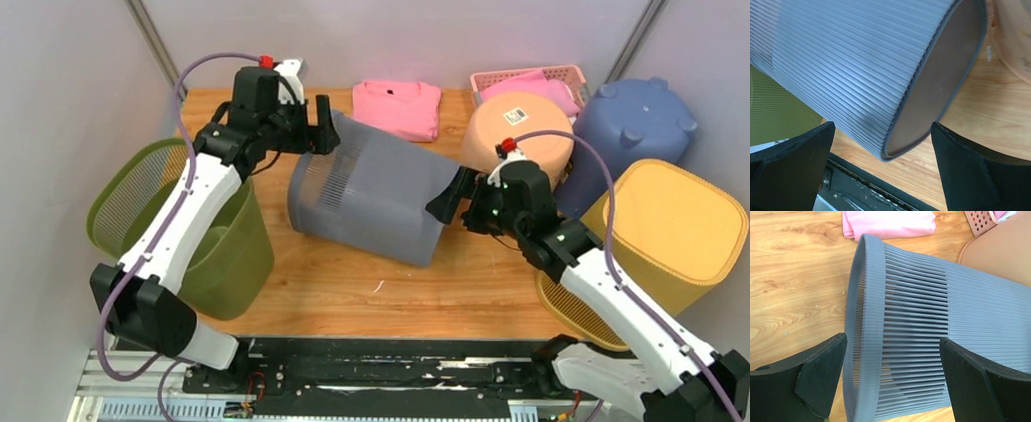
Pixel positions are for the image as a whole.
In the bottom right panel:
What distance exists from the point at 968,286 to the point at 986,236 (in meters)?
0.290

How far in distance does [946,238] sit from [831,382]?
0.485m

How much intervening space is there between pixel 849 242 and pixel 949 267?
287 mm

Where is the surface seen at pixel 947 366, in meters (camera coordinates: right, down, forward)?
(0.040, 0.036, 0.126)

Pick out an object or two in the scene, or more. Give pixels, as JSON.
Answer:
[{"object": "bin", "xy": [925, 320]}]

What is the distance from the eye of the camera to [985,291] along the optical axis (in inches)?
8.46

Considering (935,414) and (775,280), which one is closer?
(775,280)

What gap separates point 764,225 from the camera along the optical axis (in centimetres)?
35.8

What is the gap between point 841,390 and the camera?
37.6cm

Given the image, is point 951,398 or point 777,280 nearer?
point 951,398

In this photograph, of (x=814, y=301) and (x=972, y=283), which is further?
(x=814, y=301)

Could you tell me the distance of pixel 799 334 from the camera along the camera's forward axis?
1.186 ft

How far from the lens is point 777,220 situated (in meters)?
0.364

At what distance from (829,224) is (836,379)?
1.271 ft

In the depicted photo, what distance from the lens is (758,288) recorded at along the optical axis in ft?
1.137

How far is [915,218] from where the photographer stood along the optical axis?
42.0 centimetres

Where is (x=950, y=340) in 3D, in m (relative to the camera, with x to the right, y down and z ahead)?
(0.043, 0.017, 0.129)

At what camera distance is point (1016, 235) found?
309 mm
